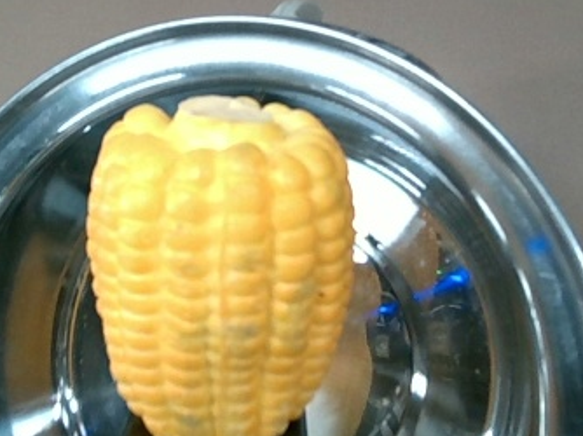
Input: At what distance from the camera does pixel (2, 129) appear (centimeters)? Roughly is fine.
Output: Looks like 22 cm.
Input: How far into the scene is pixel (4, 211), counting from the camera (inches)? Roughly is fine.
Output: 9 in or so.
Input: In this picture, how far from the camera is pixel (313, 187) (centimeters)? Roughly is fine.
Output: 12 cm or so.
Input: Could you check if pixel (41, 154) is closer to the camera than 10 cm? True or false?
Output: false
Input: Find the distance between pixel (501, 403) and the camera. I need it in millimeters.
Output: 223 mm from the camera.
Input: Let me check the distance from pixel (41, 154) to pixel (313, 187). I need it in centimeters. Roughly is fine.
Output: approx 14 cm
